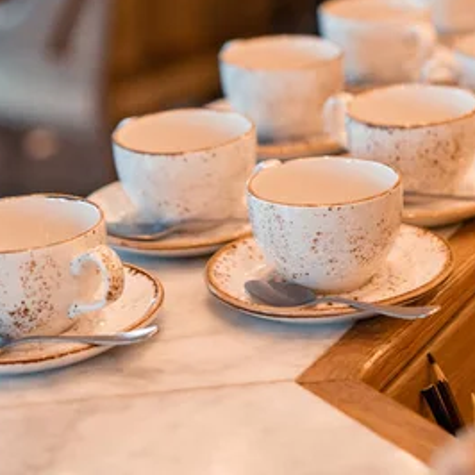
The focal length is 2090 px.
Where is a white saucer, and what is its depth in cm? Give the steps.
Location: (384, 288)
Opposite edges: (209, 288), (450, 270)
Size in the image = sqrt((450 - 209)**2 + (288 - 270)**2) = 242 px
True size ~ 15.3 cm
Distance = focal length * true size / size in the image = 2090 * 15.3 / 242 = 132.1 cm
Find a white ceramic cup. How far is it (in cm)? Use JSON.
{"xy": [29, 263], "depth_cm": 123.3}
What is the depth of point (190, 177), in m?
1.381
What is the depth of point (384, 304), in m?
1.275
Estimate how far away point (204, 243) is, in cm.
136.9
